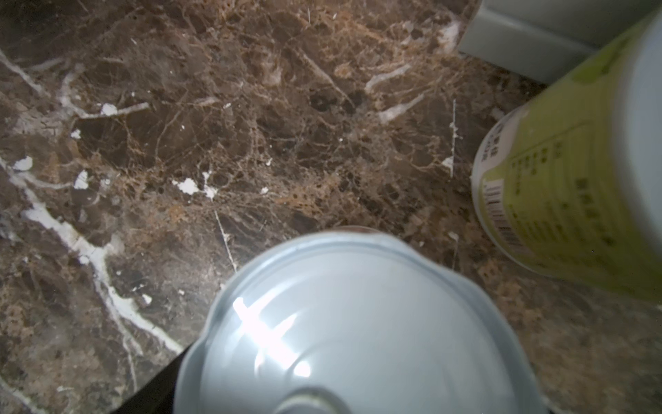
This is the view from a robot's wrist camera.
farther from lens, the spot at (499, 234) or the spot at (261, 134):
The spot at (261, 134)
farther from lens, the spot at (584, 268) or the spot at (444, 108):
The spot at (444, 108)
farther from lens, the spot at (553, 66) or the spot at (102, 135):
The spot at (102, 135)
